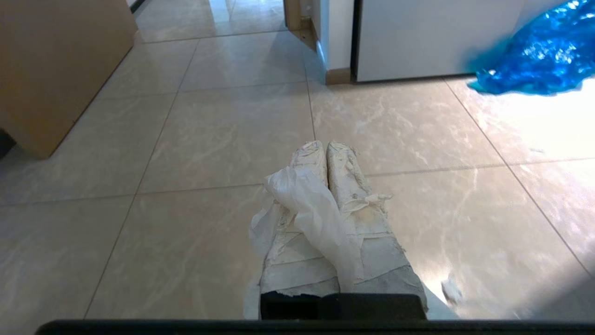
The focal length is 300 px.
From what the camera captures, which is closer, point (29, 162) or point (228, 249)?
point (228, 249)

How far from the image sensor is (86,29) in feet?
4.674

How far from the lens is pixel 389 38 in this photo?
47.35 inches

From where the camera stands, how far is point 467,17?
1158mm

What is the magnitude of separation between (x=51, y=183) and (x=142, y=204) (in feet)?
1.266

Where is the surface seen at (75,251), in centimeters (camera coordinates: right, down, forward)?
(-64.2, 23.8, 86.0)

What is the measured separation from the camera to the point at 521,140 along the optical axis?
105.8 cm

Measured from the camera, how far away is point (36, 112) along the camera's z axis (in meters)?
1.109

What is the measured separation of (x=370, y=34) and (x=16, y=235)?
1.394 meters

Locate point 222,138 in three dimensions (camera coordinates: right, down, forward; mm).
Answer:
(-291, -119, 1164)

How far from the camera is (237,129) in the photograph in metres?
1.195

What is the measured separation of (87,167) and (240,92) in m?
0.681

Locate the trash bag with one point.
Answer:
(312,209)

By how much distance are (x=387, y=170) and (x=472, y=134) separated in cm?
38.2

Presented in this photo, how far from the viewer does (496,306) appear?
69.1 cm

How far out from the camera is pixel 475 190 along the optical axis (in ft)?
3.015

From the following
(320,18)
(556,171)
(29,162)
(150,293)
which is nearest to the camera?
(150,293)

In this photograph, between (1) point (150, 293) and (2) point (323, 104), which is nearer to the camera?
(1) point (150, 293)
